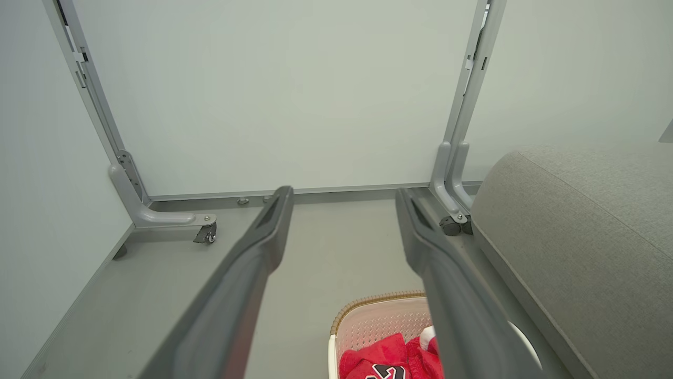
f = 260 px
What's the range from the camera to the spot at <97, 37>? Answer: 55.7 cm
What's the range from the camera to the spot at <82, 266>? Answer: 50.9 cm
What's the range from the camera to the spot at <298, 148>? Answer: 78.5 cm
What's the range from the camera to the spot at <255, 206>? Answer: 89.9 cm
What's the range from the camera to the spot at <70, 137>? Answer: 48.7 cm
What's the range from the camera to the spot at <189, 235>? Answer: 73.6 cm
